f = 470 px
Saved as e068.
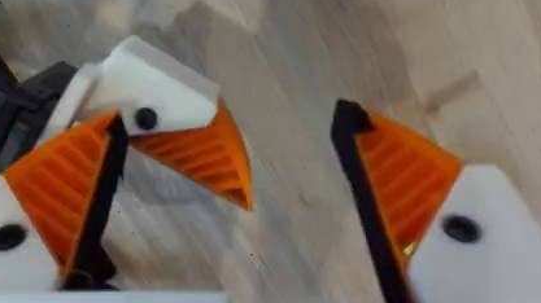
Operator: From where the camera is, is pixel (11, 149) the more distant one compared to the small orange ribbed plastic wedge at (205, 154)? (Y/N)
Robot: N
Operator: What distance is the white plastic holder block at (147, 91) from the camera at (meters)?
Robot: about 0.202 metres
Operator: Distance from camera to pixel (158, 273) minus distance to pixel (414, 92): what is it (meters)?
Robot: about 0.061 metres
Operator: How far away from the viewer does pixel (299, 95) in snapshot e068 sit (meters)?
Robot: about 0.389 metres
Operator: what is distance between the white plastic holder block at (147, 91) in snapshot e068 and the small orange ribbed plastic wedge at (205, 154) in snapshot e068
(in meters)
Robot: about 0.045 metres
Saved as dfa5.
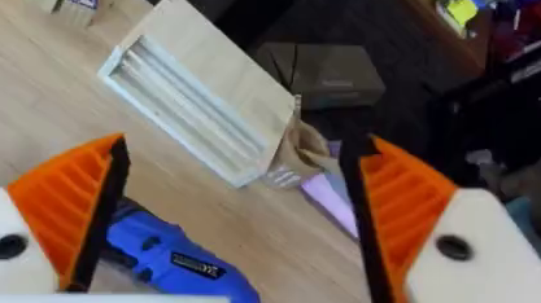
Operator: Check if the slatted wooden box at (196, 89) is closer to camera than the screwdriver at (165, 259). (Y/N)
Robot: N
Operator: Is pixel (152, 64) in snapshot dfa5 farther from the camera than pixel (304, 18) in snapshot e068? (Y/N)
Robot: Y
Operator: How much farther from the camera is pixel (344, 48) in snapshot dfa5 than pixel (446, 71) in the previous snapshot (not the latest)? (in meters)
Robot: 1.827 metres
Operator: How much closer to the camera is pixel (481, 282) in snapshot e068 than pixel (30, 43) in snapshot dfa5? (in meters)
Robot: 0.305 metres
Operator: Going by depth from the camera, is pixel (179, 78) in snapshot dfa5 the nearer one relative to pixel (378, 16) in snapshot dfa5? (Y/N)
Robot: Y
